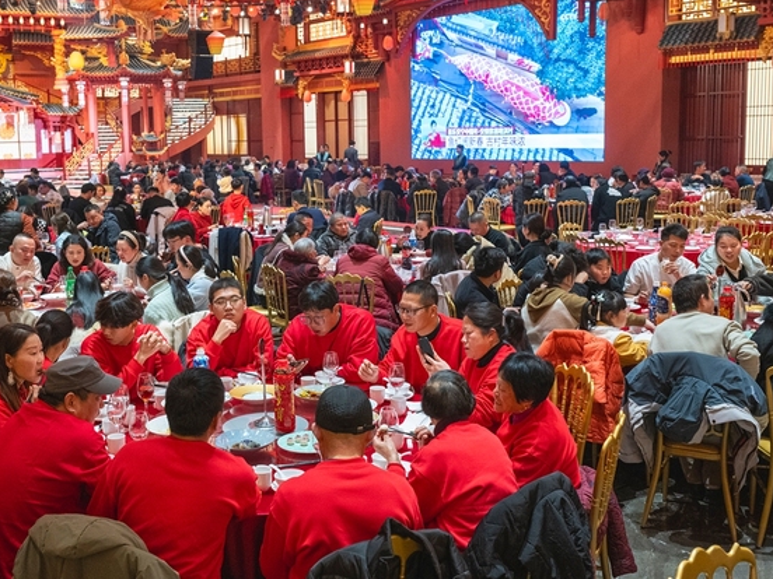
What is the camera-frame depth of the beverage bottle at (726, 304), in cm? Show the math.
Edges: (728, 285), (725, 317)
Real span across the view ≈ 18.8 cm
Span in the image = √((728 - 725)² + (317 - 285)²) = 32 px
Focal length ≈ 860 px
Depth = focal length × real span / span in the image = 860 × 18.8 / 32 = 505.2 cm
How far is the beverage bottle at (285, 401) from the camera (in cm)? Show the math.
Edges: (283, 359), (284, 434)
Real span across the view ≈ 28.0 cm
Span in the image = √((284 - 283)² + (434 - 359)²) = 75 px
Depth = focal length × real span / span in the image = 860 × 28.0 / 75 = 321.1 cm
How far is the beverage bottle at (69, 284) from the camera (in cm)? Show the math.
Edges: (70, 265), (69, 302)
Real span across the view ≈ 23.9 cm
Span in the image = √((70 - 69)² + (302 - 265)²) = 37 px
Depth = focal length × real span / span in the image = 860 × 23.9 / 37 = 555.5 cm
